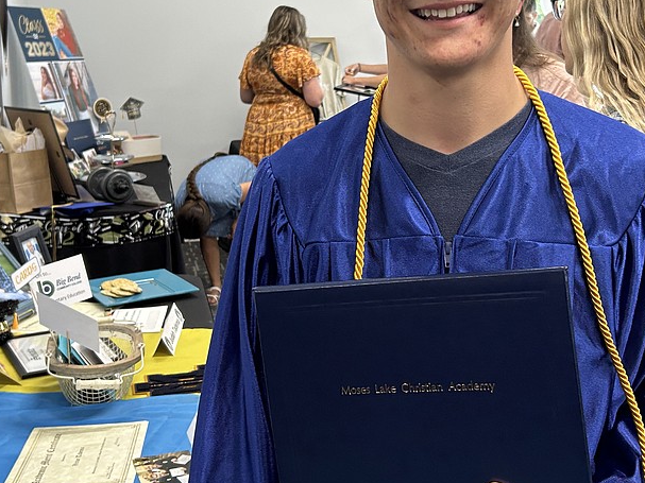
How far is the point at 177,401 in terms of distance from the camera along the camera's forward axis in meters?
2.02

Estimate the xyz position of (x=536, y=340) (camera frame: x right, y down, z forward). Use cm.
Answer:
(20, 9, 85)

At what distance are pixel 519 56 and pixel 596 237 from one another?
1513 millimetres

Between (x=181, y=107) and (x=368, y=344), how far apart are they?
6213 millimetres

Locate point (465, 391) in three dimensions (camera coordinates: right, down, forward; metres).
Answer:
(0.14, 0.14, 0.88)

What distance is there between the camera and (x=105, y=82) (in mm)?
6758

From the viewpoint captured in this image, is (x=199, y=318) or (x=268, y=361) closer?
(x=268, y=361)

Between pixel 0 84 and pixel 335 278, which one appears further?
pixel 0 84

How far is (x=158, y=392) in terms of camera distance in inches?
81.5

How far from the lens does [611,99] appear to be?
191cm

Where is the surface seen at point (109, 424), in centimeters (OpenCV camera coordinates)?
(-43, 37, 190)

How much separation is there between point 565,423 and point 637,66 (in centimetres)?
127

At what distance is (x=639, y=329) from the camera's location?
3.28 feet

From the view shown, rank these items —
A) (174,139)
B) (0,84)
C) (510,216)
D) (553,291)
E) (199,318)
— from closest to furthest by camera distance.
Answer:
(553,291) → (510,216) → (199,318) → (0,84) → (174,139)

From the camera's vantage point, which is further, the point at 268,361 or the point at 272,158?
the point at 272,158

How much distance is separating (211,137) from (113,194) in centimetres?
334

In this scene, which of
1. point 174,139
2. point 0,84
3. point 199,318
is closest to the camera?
point 199,318

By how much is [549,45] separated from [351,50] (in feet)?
11.0

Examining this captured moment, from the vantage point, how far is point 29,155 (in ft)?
12.4

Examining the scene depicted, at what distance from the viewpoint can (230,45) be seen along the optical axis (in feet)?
22.4

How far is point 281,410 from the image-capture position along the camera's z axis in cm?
94

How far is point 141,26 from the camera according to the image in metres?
6.68

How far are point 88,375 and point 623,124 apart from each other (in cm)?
131
